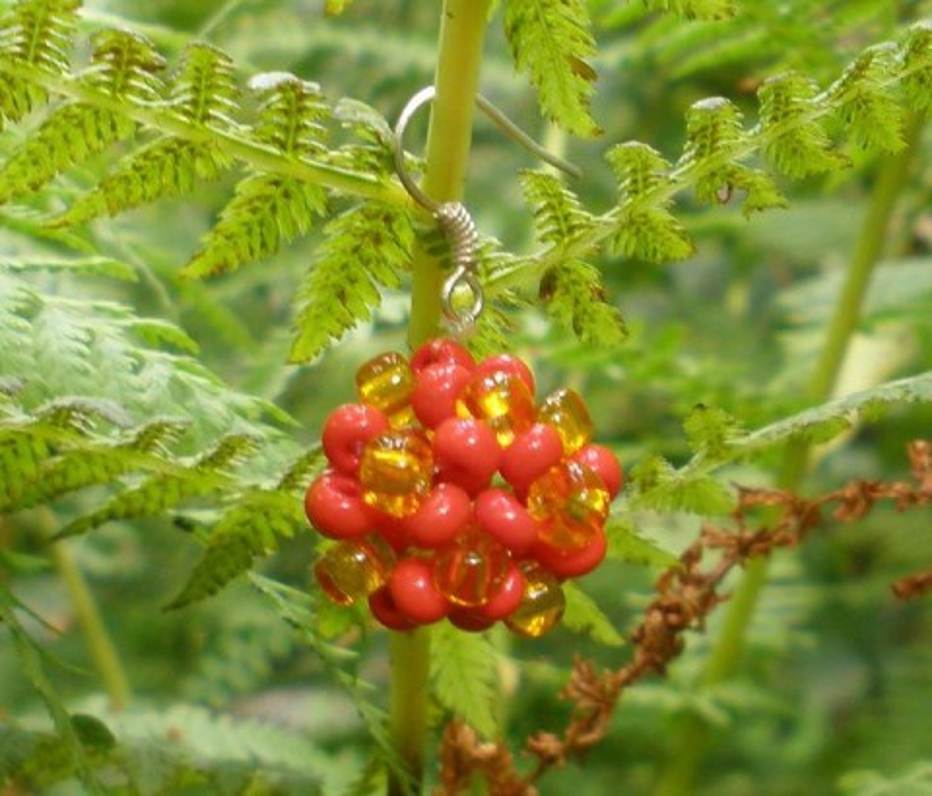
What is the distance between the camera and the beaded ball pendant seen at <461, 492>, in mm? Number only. 130
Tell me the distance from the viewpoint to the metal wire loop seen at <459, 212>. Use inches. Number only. 5.3
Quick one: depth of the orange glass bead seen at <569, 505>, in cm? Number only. 13.0
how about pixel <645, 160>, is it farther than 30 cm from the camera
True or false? False.
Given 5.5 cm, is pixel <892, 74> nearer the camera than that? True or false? False.
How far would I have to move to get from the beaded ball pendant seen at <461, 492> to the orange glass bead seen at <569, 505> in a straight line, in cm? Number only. 0.6
